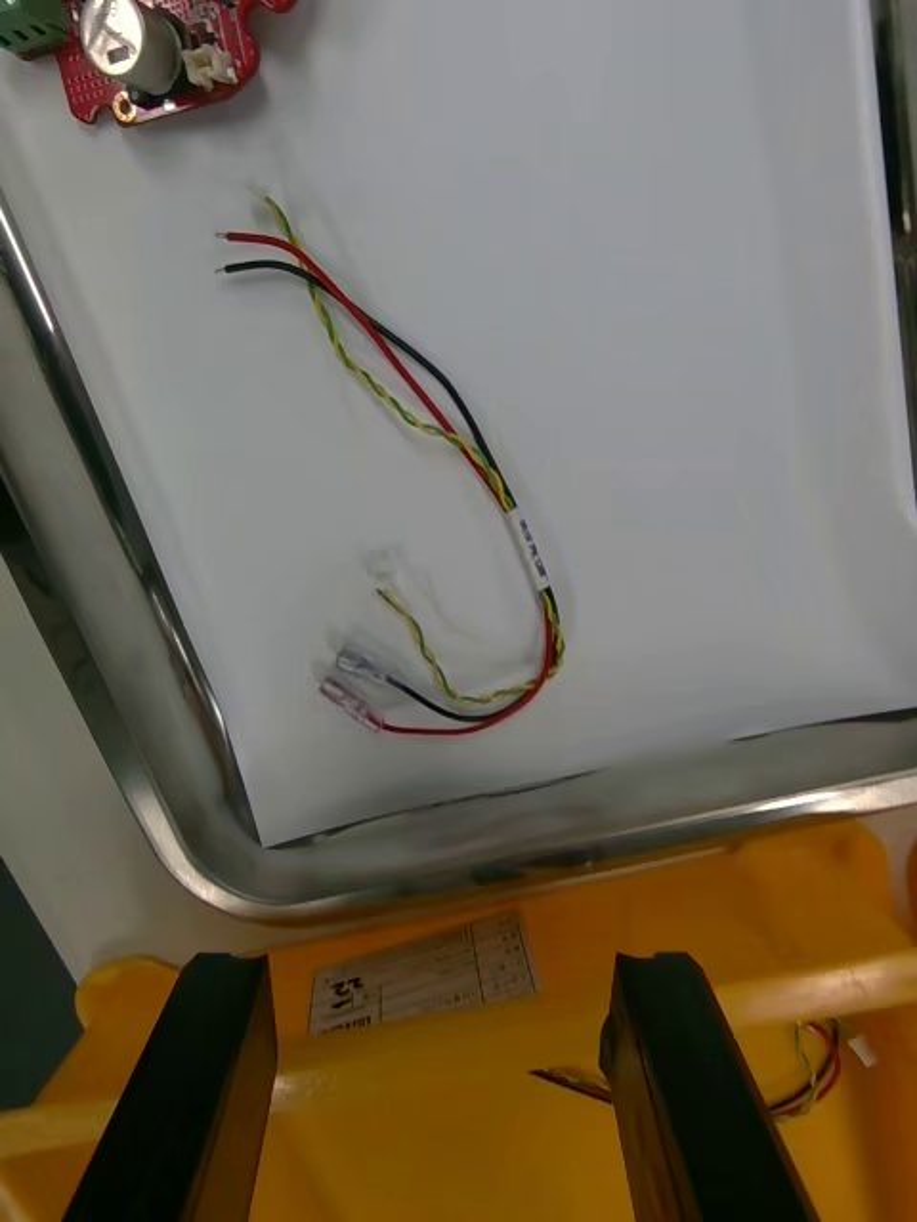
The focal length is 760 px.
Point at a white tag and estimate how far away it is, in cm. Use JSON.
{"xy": [488, 961], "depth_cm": 23.5}
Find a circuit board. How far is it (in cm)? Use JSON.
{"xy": [85, 90], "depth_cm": 17.8}
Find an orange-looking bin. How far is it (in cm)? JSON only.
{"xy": [354, 1131], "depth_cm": 30.4}
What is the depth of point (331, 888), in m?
0.23
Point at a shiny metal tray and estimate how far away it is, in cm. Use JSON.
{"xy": [71, 531], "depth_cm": 20.1}
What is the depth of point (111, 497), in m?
0.21
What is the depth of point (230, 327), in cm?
19.8
